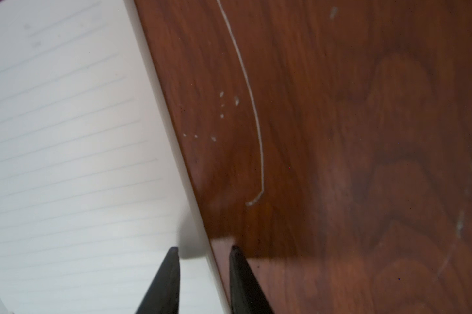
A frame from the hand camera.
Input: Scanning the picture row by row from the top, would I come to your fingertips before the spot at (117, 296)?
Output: yes
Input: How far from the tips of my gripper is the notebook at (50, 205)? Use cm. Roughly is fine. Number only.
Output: 8
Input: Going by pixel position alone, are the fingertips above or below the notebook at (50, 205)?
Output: below
